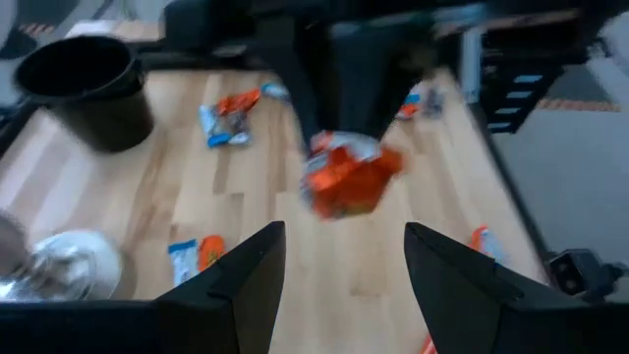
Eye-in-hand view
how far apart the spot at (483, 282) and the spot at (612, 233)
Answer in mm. 1736
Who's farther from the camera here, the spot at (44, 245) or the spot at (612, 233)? spot at (612, 233)
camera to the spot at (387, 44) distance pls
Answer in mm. 112
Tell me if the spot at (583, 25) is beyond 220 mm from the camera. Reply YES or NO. NO
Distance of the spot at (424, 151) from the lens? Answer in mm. 479
